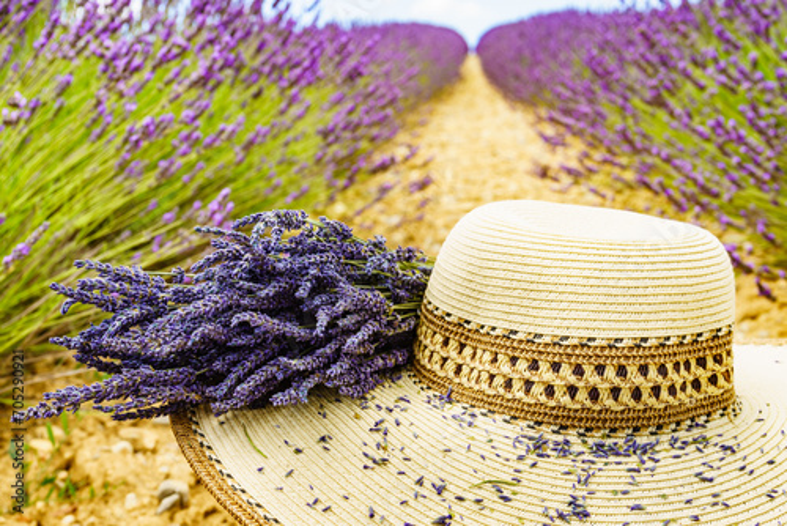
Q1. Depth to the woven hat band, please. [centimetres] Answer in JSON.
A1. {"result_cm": 49}

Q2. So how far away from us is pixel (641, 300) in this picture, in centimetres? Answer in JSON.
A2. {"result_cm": 48}

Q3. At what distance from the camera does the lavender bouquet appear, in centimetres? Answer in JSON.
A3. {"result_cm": 48}

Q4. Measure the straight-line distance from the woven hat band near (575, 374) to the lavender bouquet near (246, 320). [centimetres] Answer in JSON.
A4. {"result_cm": 19}

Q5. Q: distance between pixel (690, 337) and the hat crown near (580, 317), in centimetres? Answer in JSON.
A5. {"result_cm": 7}

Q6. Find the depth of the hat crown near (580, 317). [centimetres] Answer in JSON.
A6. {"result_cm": 48}

